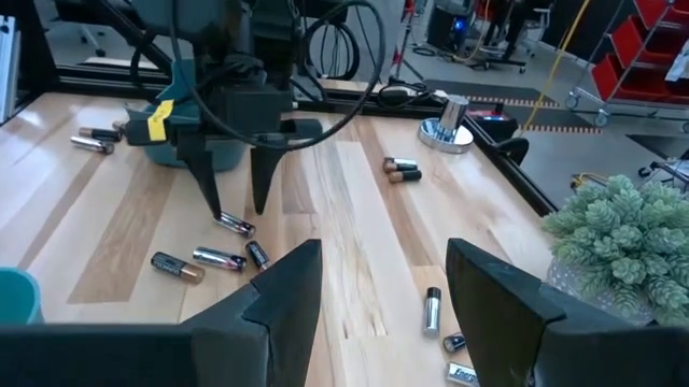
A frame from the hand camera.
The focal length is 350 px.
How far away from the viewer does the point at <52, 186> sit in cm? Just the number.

38.4

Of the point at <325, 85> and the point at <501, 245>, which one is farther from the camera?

point at <325, 85>

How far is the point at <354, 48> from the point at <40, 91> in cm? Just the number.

106.7

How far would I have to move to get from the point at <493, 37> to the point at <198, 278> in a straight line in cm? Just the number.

522.5

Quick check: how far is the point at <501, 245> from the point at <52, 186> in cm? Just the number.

52.7

